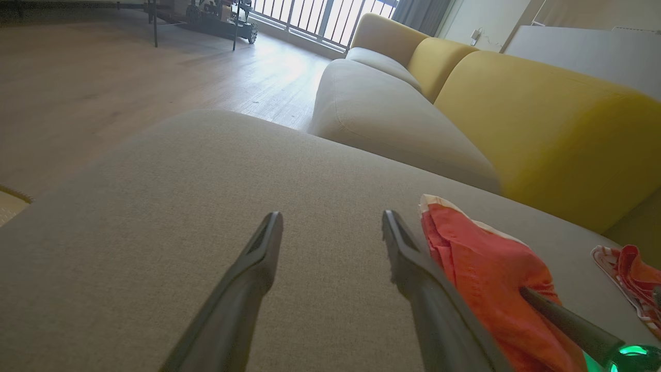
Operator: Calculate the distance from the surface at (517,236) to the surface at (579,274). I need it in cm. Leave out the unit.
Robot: 9.6
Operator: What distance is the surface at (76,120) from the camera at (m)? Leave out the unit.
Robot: 0.796
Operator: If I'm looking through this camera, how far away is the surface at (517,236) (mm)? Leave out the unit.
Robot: 372
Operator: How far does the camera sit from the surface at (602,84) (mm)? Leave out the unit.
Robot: 610
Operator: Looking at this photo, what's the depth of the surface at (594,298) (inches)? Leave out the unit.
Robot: 12.3
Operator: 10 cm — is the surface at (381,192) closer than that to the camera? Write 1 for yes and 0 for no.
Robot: 0
